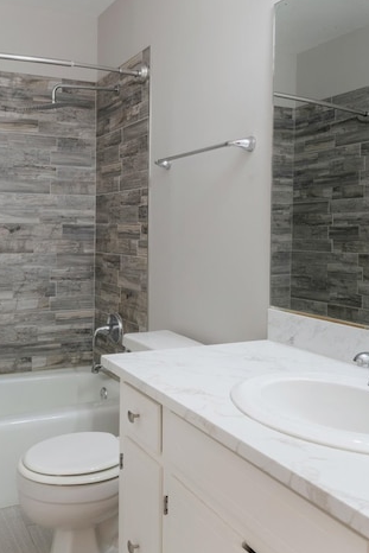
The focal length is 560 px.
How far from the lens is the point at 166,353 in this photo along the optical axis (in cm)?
163

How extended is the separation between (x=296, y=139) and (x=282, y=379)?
78cm

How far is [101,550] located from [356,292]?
1.31 metres

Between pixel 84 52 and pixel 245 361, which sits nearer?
pixel 245 361

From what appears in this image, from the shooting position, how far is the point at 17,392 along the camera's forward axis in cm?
310

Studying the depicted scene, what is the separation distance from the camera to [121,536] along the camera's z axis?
1.60 meters

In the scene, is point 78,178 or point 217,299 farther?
point 78,178

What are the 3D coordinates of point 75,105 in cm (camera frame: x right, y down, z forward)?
(-67, -105, 328)

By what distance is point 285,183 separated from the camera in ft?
5.93

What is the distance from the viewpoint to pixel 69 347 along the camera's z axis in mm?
3418

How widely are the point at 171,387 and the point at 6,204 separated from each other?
2.19 metres

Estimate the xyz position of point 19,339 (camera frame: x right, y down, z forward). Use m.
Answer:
(-0.98, 0.37, 3.26)

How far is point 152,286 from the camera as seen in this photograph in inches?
107

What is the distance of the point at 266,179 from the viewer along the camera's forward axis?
189 centimetres

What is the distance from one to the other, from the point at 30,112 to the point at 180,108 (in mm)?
1199

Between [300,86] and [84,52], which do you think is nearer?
[300,86]

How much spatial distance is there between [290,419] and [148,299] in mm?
1703

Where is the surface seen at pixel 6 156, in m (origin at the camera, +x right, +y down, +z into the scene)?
(-1.03, -0.70, 3.11)

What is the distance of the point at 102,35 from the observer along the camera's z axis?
3.24 metres

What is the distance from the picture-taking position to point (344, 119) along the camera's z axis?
1.60 m

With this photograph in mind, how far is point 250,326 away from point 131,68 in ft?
5.28

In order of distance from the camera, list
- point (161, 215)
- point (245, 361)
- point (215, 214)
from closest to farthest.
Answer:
point (245, 361)
point (215, 214)
point (161, 215)

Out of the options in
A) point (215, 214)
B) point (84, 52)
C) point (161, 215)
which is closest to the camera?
point (215, 214)
